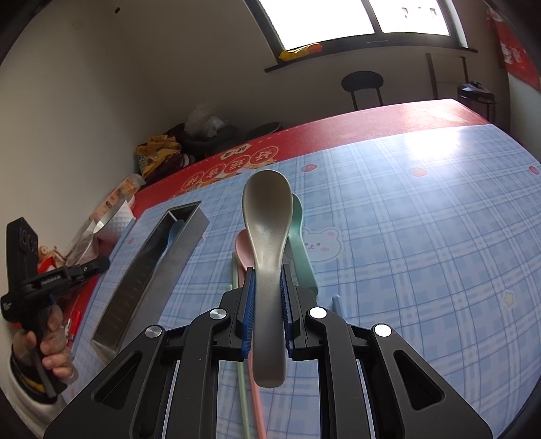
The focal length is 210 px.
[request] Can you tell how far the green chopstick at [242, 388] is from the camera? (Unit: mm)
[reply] 134 millimeters
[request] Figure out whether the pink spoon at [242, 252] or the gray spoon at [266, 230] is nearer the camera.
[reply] the gray spoon
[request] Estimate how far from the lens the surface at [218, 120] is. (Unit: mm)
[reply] 1019 millimeters
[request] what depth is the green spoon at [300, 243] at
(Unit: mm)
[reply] 209 millimeters
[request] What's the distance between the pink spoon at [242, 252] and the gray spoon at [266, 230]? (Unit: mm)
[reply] 110 millimeters
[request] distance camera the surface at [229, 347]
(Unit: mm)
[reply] 64 millimeters
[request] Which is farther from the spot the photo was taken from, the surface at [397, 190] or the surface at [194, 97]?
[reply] the surface at [194, 97]
